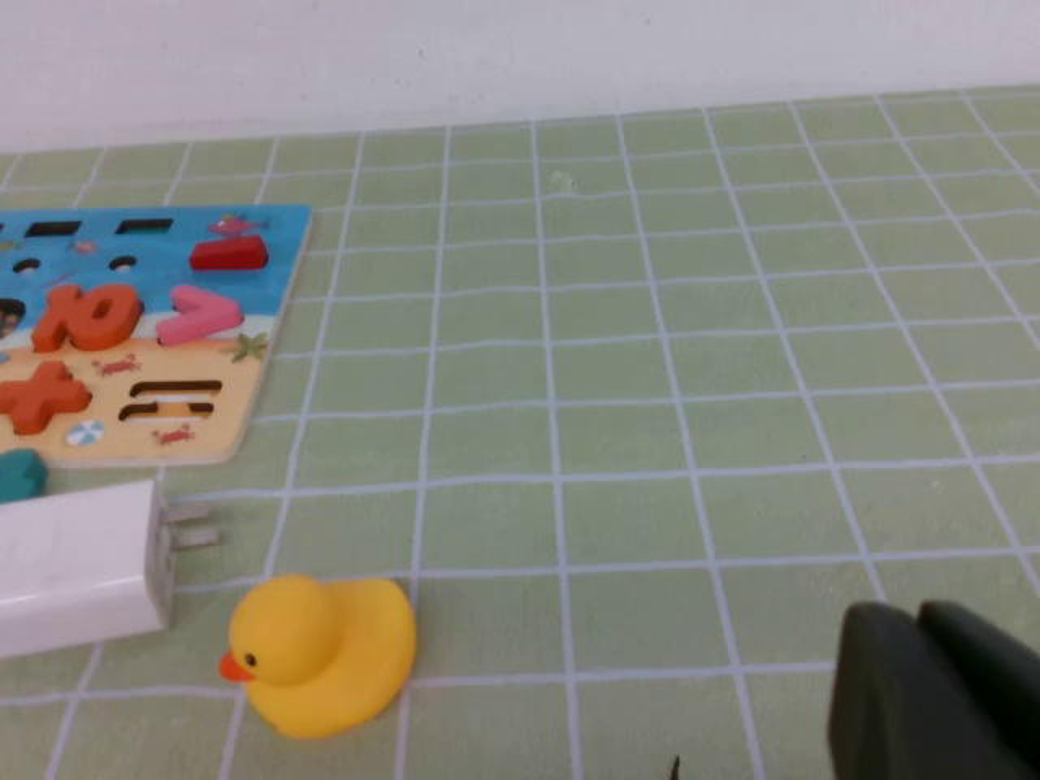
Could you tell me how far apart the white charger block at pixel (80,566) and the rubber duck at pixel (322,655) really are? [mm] Approximately 75 mm.
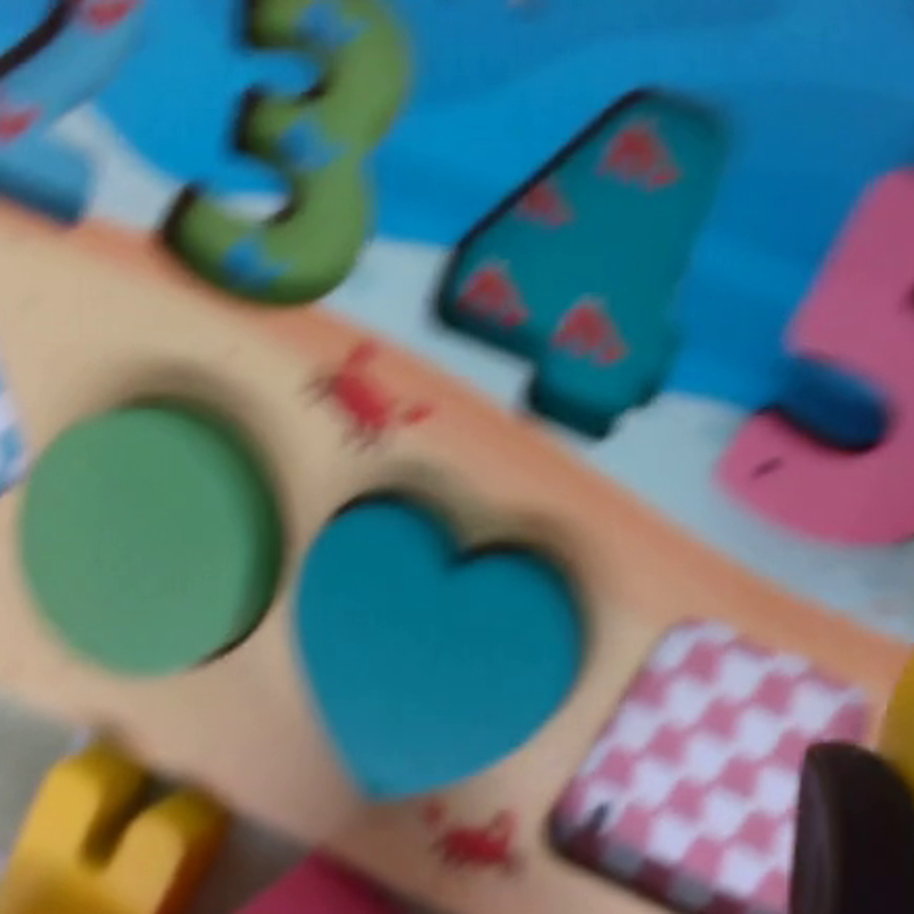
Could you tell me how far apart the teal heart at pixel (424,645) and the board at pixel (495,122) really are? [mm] Approximately 59 mm.
